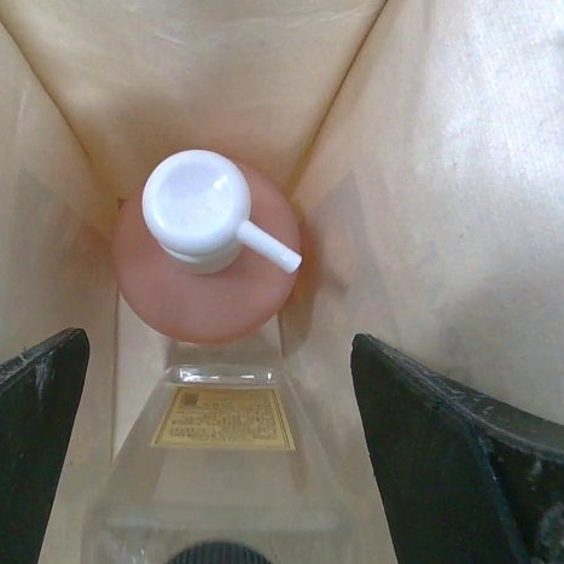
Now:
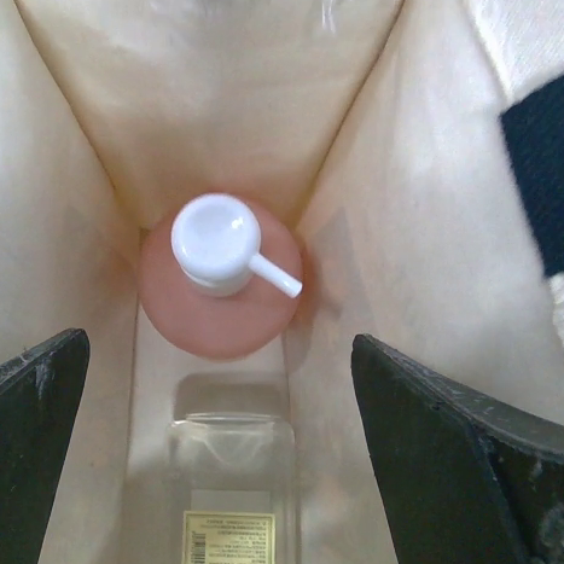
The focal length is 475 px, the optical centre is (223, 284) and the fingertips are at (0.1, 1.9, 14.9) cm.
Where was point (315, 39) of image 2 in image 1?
out of view
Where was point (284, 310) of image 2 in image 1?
[280, 288]
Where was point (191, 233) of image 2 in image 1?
[167, 199]
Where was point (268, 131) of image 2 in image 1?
[259, 75]
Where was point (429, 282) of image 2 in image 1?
[465, 260]
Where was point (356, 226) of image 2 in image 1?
[370, 194]
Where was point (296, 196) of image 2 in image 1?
[294, 155]
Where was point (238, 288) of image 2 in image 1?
[226, 263]
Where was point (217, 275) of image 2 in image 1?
[201, 249]
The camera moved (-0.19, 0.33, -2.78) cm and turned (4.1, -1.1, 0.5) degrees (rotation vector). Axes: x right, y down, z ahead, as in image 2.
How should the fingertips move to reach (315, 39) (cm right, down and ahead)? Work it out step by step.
Match in image 1: out of view, so can't triangulate
Estimated depth ≈ 13.2 cm
Right of the camera = (x - centre x) · depth / focal length = (315 - 223) · 13.2 / 475 = 2.6 cm
Down from the camera = (y - centre y) · depth / focal length = (39 - 284) · 13.2 / 475 = -6.8 cm
Offset = (right, down, depth) - fingertips = (2.6, -6.8, 13.2) - (0.1, 1.9, 14.9) = (2.5, -8.7, -1.7) cm
Would closing now pinch that exact spot? no
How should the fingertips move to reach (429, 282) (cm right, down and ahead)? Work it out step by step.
Match in image 1: (465, 260)
Lens distortion: small
Corrected for the turn = (465, 260) rotated by (-4.1, 1.1, -0.5) degrees = (476, 292)
Parallax in x = 476 - 429 = 47 px
Pixels from centre = 476 - 223 = 253 px
Depth = (focal length · move right - pixels from centre · move ahead) / parallax = (475 · (-0.19) - 253 · (-2.78)) / 47 = (-90.25 - (-703.34)) / 47 = 613.09 / 47 = 13.0 cm
Right of the camera = (x - centre x) · depth / focal length = (429 - 223) · 13.0 / 475 = 5.6 cm
Down from the camera = (y - centre y) · depth / focal length = (282 - 284) · 13.0 / 475 = -0.1 cm
Offset = (right, down, depth) - fingertips = (5.6, -0.1, 13.0) - (0.1, 1.9, 14.9) = (5.5, -2.0, -1.9) cm
Would closing now pinch that exact spot? no
